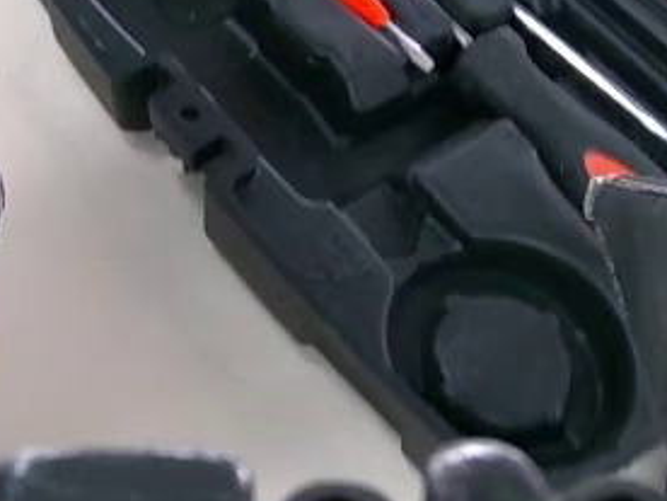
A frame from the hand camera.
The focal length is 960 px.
Looking at this photo, what's the depth of the spot at column 528, row 272 in mm? Number only.
Answer: 230
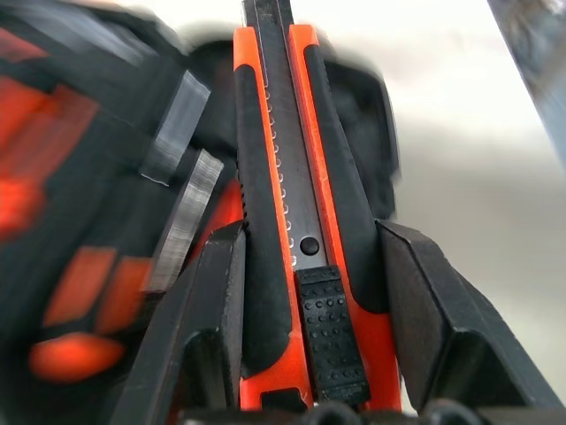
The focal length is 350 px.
Looking at this photo, what's the depth of the orange-and-black knife seen at column 296, row 221 in mm? Number only.
Answer: 94
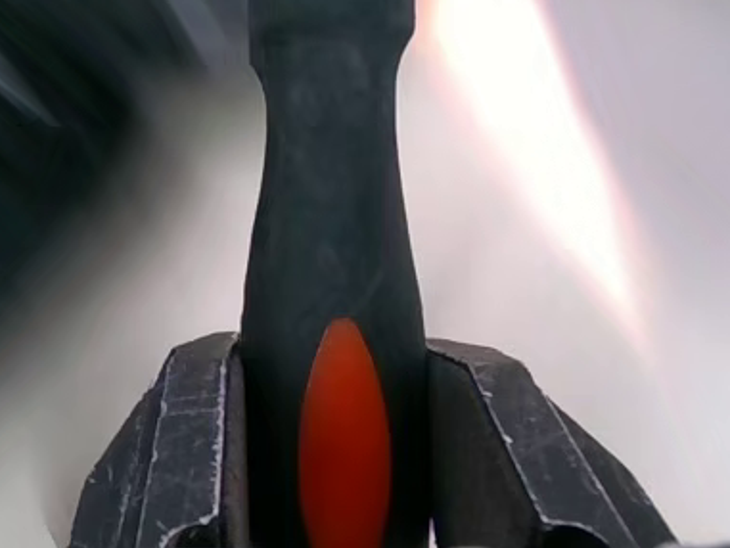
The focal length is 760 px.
Looking at this photo, what's the depth of the screwdriver seen at column 328, row 284 in mm? Number only.
Answer: 87
